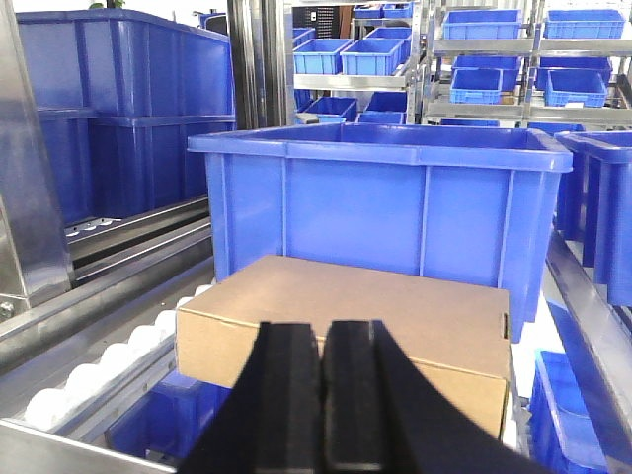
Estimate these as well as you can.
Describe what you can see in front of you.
A closed cardboard box sits in front of a large blue plastic bin, with metal rails and white rollers beside it and more blue bins on racks behind.
Give the depth of the plain cardboard box at (363, 296) relative to the camera. (Unit: meters) Return JSON.
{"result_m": 0.392}
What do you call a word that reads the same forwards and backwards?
It is called a palindrome.
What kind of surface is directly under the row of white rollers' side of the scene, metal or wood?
Metal framing
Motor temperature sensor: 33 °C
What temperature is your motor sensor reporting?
33 °C
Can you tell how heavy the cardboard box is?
No, I can't tell its weight from a photo.
